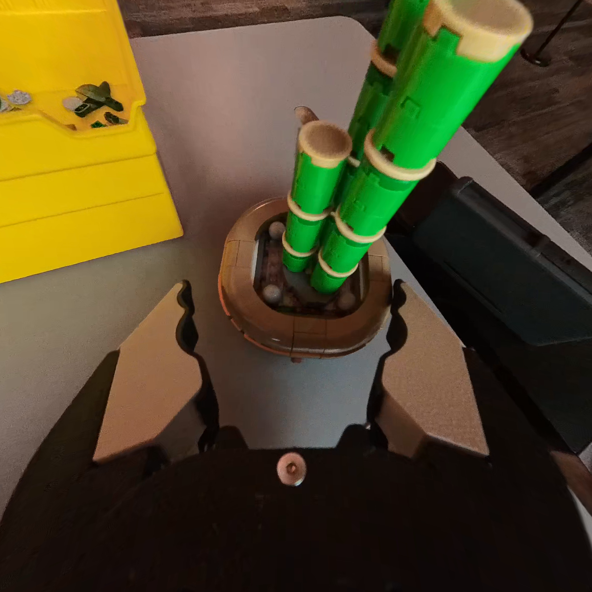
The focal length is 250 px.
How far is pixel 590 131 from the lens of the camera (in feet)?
5.367

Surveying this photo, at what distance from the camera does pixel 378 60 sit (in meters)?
0.061

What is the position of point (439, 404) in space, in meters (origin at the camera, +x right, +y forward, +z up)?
(0.038, 0.066, -0.029)

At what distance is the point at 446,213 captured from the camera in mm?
175

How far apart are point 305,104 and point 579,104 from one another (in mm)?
2732

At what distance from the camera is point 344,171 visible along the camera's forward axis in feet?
0.275

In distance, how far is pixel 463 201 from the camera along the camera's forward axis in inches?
6.40

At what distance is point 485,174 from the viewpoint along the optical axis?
263 millimetres

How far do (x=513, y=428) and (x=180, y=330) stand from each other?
0.103m

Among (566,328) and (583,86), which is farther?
(583,86)

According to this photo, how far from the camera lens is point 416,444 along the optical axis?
0.061 metres

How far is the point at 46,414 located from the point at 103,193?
127 mm

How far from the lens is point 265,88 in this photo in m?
0.269

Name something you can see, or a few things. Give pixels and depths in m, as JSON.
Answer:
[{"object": "stalks", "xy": [362, 205], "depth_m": 0.073}, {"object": "pot", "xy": [304, 333], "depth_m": 0.120}]

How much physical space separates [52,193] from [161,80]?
0.723 feet

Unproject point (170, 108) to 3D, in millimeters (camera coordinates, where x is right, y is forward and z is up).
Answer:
(-122, 240, 181)

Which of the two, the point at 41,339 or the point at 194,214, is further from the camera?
the point at 194,214

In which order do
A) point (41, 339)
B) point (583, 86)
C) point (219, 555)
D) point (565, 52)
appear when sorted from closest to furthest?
point (219, 555) < point (41, 339) < point (583, 86) < point (565, 52)
